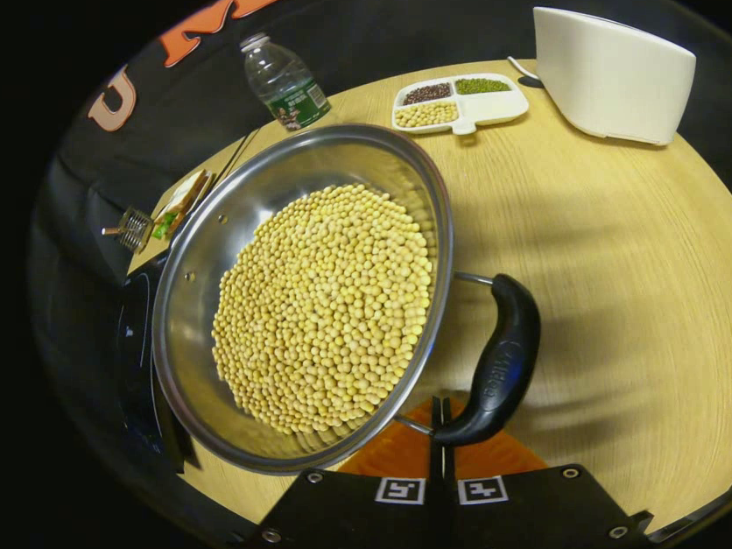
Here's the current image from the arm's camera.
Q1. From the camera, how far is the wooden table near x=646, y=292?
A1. Around 4.1 inches.

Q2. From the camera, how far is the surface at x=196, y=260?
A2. Around 9.7 inches.

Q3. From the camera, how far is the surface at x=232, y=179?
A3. Around 9.5 inches.

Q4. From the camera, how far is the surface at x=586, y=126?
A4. Around 6.1 inches.

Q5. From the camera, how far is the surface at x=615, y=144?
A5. Around 6.1 inches.

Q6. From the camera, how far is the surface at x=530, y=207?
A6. Around 6.5 inches.

